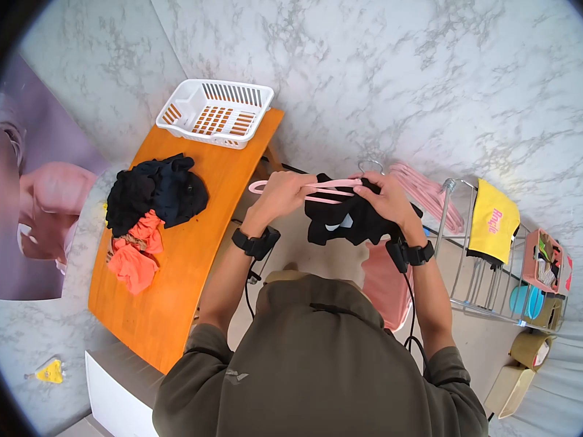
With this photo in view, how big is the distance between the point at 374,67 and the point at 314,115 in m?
0.385

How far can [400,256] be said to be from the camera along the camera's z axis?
0.390 metres

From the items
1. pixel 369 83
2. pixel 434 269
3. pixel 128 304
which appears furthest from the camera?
pixel 128 304

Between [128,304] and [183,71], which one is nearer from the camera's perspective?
[128,304]

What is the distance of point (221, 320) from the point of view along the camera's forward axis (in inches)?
14.72

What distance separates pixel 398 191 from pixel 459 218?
0.647m

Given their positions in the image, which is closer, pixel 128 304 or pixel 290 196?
pixel 290 196

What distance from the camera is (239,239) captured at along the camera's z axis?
38.7 cm

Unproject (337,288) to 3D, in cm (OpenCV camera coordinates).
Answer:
(10.8, 16.6, 50.8)

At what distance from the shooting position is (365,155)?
0.987 metres

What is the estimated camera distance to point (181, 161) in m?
0.663

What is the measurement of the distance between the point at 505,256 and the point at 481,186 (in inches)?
12.16

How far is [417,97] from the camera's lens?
549mm

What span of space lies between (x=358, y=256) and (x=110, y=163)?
1.501 metres

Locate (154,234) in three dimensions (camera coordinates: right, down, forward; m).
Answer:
(-0.518, 0.054, 0.727)

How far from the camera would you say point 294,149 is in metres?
1.242

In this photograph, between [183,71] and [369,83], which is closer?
[369,83]

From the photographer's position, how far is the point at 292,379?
7.69 inches

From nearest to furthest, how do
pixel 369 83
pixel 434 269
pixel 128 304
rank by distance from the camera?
pixel 434 269
pixel 369 83
pixel 128 304

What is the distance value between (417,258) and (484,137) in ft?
1.873

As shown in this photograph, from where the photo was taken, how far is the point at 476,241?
61.2 cm

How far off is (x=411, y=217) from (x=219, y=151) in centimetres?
70.1

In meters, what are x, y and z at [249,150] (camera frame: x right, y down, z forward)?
(-0.158, -0.251, 0.797)
